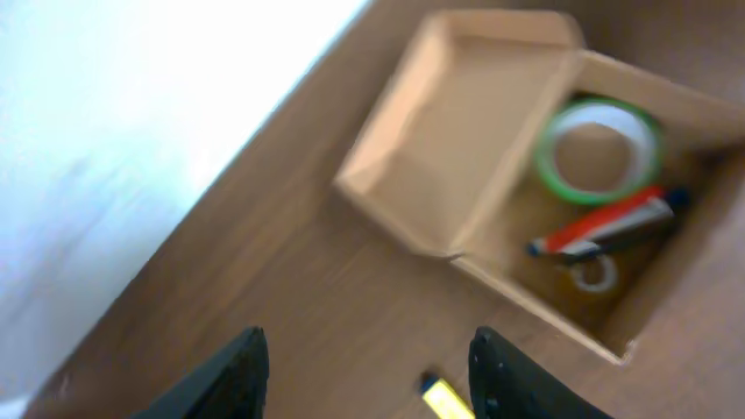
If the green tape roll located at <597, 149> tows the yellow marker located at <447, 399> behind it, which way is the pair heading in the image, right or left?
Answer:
Right
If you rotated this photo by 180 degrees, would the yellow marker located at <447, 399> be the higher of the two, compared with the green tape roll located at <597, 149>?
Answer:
Yes
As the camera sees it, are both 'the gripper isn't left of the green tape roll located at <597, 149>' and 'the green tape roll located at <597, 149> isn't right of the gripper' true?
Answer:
No
